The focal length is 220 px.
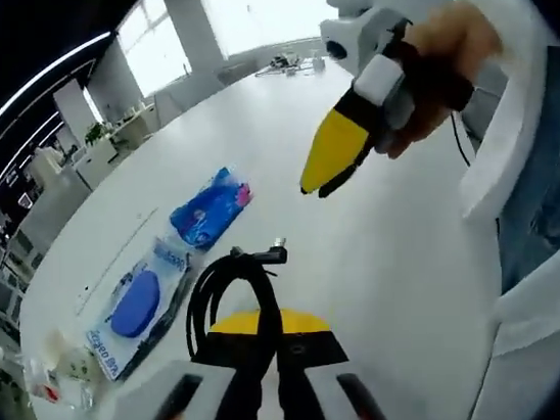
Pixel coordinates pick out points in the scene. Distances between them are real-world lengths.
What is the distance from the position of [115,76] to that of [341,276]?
5.471 metres

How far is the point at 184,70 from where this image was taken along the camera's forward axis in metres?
2.459

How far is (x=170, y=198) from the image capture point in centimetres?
39.9

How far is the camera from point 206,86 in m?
1.284

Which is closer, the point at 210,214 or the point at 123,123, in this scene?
the point at 210,214

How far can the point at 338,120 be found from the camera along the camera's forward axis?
0.340 ft

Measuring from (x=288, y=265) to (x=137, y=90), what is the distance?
4.771 meters

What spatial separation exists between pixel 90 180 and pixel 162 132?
2.342 meters

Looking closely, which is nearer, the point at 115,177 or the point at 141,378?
the point at 141,378

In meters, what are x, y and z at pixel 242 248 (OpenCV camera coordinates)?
(-0.047, 0.049, 0.265)

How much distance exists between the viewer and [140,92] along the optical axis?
315.3cm

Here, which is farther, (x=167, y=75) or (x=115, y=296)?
(x=167, y=75)

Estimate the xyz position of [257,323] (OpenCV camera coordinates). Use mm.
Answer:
(-11, 54, 93)

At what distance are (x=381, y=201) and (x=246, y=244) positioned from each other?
18.2 centimetres

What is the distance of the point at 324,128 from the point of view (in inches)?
4.21

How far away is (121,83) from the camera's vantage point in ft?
10.155

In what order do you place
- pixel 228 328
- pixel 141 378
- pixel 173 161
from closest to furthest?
pixel 228 328 → pixel 141 378 → pixel 173 161

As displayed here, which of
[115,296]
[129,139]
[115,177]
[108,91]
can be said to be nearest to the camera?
[115,296]

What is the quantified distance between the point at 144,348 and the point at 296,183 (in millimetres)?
317

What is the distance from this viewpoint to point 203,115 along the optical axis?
785mm

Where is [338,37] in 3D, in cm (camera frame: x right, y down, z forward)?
(5.2, -14.6, 13.4)

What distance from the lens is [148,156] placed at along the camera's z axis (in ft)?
2.120

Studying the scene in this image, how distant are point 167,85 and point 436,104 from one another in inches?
155.59
